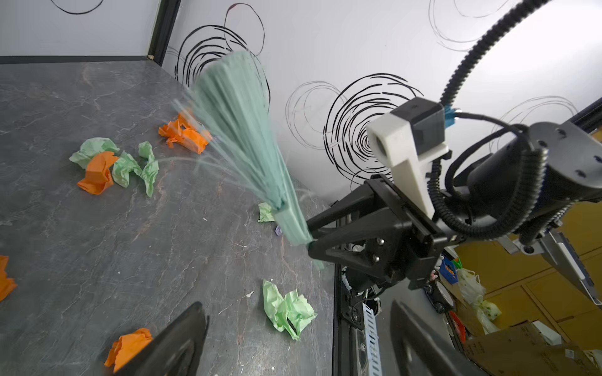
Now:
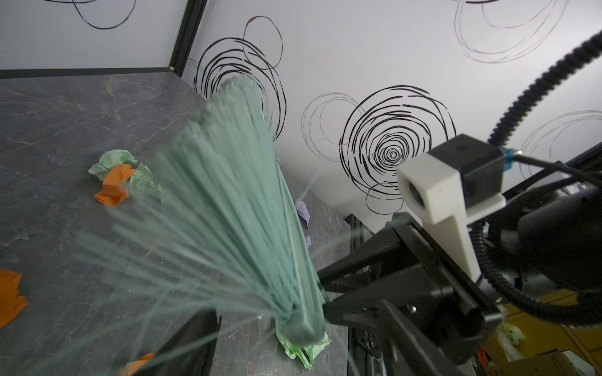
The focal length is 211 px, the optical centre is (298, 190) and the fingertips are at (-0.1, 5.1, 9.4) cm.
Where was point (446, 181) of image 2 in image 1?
[400, 130]
